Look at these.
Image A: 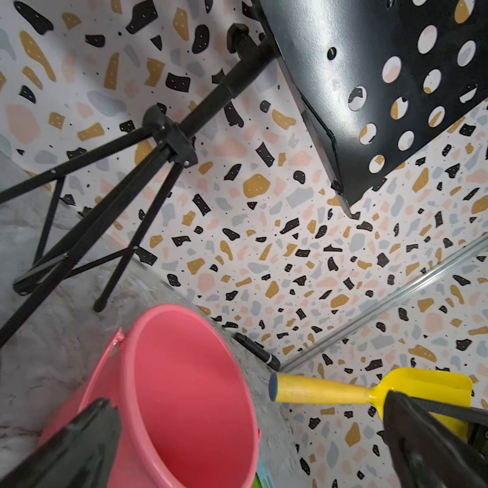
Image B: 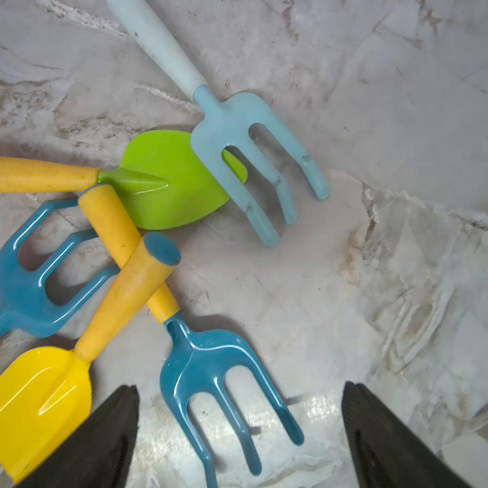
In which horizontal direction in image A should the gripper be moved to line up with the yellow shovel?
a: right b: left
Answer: a: right
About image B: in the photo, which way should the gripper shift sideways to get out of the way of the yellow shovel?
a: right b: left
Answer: a: right
